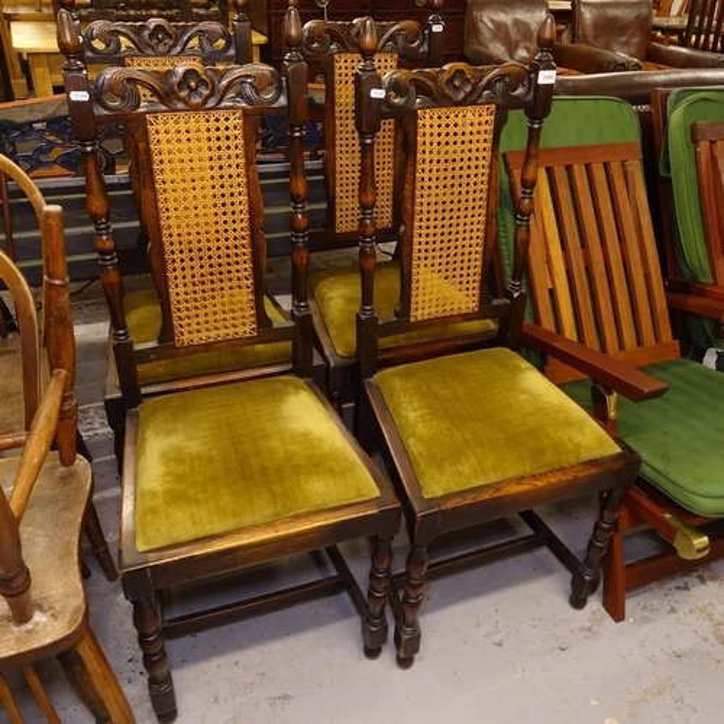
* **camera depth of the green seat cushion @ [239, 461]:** 1.79 m
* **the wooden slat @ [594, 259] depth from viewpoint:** 2.29 m
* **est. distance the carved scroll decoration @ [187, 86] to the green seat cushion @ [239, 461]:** 0.66 m
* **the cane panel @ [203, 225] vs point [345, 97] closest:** the cane panel @ [203, 225]
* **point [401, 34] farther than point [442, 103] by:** 0.57 m
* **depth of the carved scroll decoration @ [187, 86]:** 1.81 m
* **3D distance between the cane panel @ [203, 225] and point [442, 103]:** 0.49 m
